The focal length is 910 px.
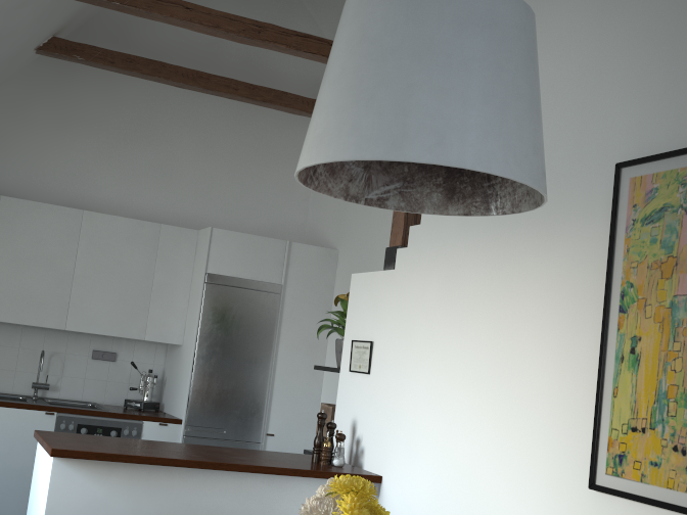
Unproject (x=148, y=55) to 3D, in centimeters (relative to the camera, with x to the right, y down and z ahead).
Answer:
(-161, -167, 742)

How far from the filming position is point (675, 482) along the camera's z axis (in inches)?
115

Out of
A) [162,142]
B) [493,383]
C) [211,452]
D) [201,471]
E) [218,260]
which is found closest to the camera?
[493,383]

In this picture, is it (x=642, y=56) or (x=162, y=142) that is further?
(x=162, y=142)

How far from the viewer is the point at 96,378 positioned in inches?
279

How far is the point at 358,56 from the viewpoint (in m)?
2.37

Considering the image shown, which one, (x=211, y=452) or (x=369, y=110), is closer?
(x=369, y=110)

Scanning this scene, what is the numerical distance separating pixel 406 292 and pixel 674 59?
1918 mm

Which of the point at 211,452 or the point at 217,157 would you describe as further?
the point at 217,157

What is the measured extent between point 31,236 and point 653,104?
4651mm

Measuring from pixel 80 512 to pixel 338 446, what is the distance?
1415mm

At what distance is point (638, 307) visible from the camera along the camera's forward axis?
3192mm

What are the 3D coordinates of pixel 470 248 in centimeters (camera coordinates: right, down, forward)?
(59, -4, 427)

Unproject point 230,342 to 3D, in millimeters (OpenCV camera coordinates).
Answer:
(-849, 641, 6761)

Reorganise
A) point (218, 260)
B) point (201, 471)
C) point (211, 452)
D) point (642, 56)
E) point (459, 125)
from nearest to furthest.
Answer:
point (459, 125) < point (642, 56) < point (201, 471) < point (211, 452) < point (218, 260)

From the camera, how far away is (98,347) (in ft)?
23.3

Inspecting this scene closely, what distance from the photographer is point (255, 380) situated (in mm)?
6822

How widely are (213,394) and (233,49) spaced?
2998 millimetres

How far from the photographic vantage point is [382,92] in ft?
7.50

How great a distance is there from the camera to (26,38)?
238 inches

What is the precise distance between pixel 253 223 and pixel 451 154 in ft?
18.4

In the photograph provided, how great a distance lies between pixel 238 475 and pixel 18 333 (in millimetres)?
3191

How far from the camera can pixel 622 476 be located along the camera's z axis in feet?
10.3
